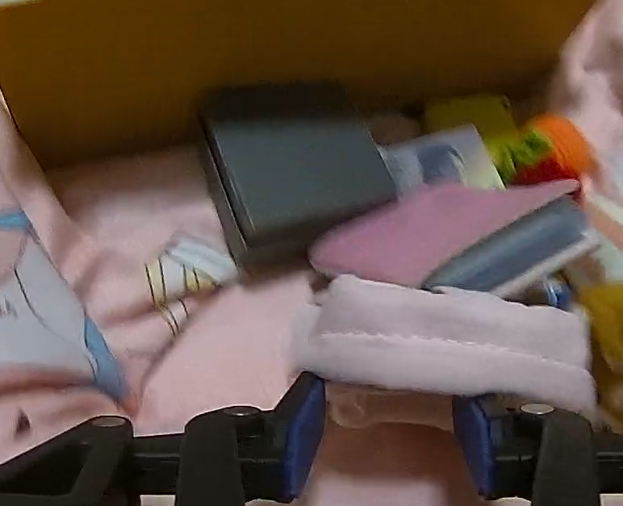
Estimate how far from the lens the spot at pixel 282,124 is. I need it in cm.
From the viewpoint of this photo, the spot at pixel 282,124 is 26.6cm away.

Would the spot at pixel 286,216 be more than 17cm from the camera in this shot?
Yep.

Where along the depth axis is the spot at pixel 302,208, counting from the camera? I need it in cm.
The spot at pixel 302,208 is at a depth of 24.7cm.

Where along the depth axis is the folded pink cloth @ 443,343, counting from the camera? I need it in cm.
Seen from the camera, the folded pink cloth @ 443,343 lies at a depth of 14.9cm.

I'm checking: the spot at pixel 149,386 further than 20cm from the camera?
Yep.

